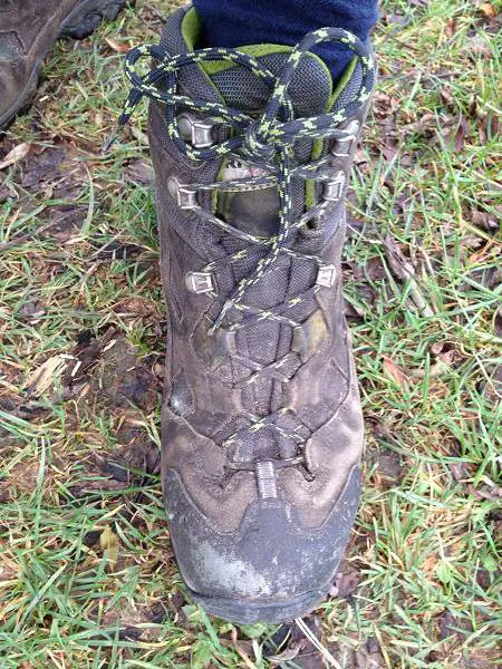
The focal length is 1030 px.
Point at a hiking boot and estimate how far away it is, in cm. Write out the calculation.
Pixel: (253, 312)
Edges: (244, 49), (267, 620)
Size in pixels = √((267 - 244)² + (620 - 49)²) = 571 px
Physical size ≈ 31.2 cm
Distance from the camera = focal length · physical size / size in pixels = 1030 · 31.2 / 571 = 56.3 cm
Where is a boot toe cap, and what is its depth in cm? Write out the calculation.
Pixel: (260, 555)
Edges: (177, 555), (343, 553)
Size in pixels = √((343 - 177)² + (555 - 553)²) = 166 px
Physical size ≈ 8.9 cm
Distance from the camera = focal length · physical size / size in pixels = 1030 · 8.9 / 166 = 55.2 cm
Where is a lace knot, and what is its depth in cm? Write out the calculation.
Pixel: (257, 144)
Edges: (248, 125), (267, 162)
Size in pixels = √((267 - 248)² + (162 - 125)²) = 42 px
Physical size ≈ 2.0 cm
Distance from the camera = focal length · physical size / size in pixels = 1030 · 2.0 / 42 = 49.0 cm
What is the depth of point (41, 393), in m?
0.680
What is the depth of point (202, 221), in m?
0.555
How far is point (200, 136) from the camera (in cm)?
52.1
